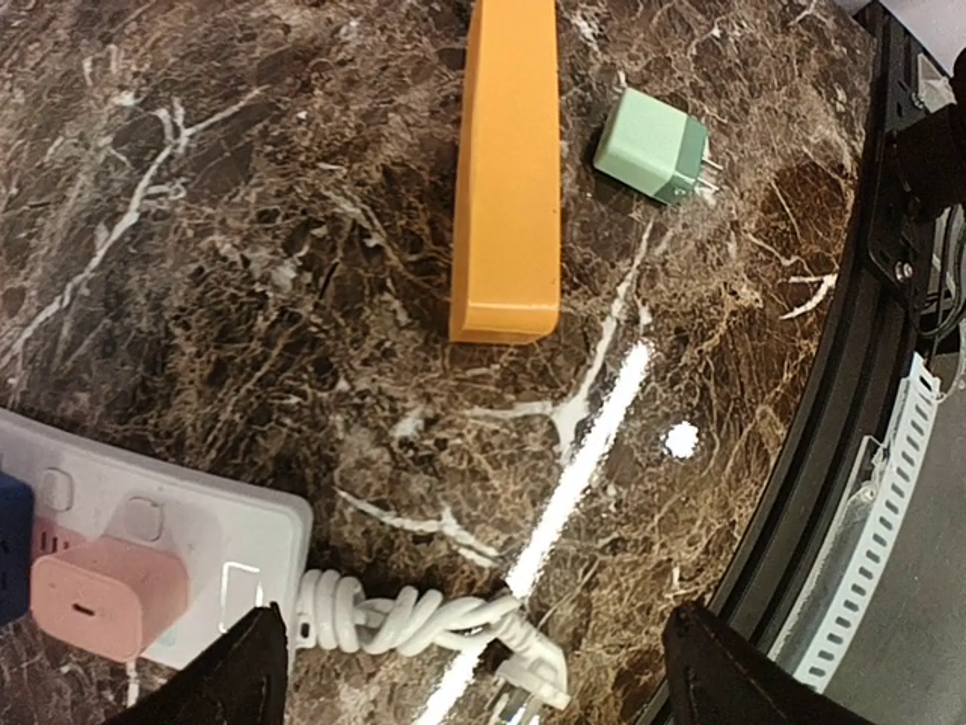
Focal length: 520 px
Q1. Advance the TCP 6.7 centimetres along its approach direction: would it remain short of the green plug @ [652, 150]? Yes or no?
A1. Yes.

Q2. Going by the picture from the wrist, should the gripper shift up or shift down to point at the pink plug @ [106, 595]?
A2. down

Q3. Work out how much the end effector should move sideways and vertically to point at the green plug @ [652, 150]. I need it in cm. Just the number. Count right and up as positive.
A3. +7.6, +8.9

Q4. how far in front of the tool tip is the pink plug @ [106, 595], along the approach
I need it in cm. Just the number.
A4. 1.5

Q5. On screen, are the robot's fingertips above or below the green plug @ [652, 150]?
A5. Below.

